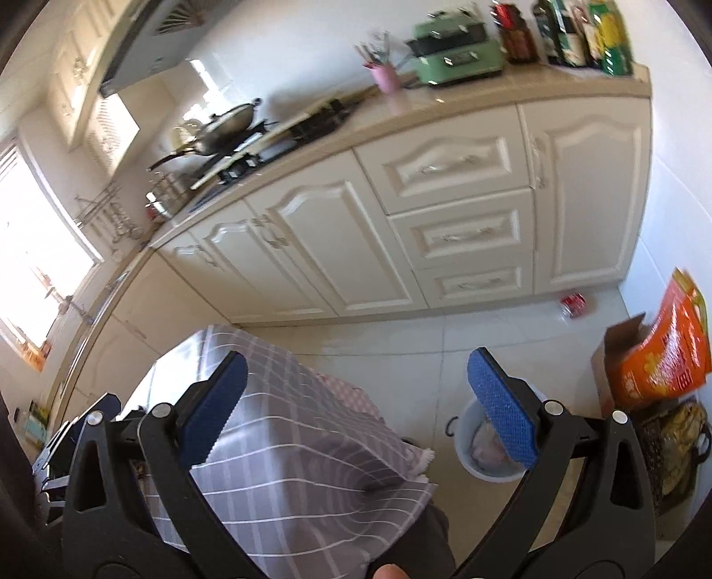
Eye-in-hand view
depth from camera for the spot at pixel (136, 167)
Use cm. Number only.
143
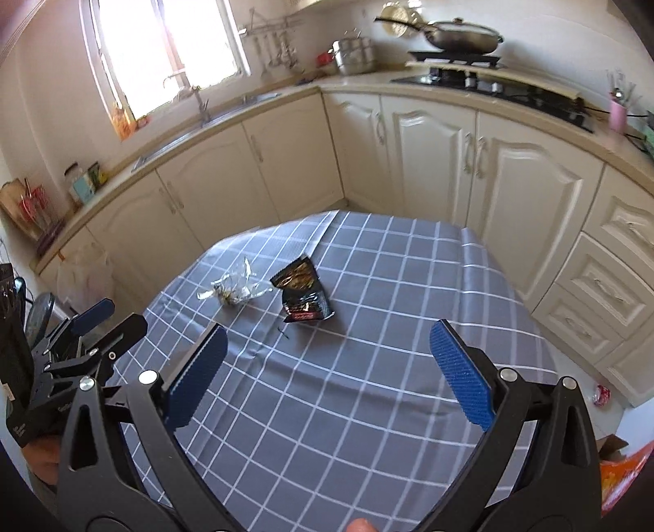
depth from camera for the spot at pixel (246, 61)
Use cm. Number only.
122
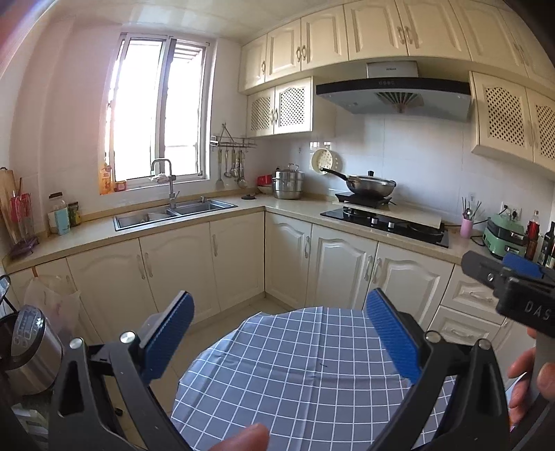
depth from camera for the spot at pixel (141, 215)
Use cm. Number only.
123
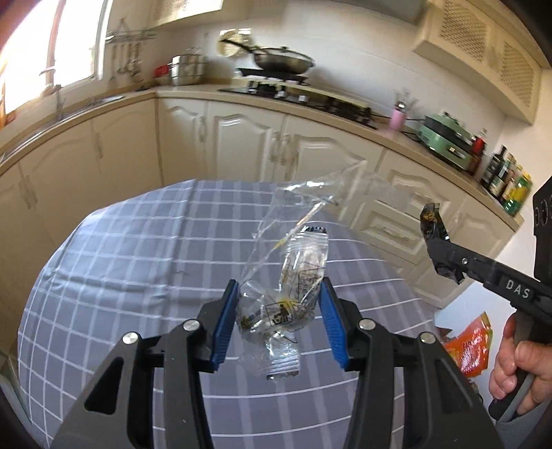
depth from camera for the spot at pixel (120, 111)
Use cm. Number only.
73
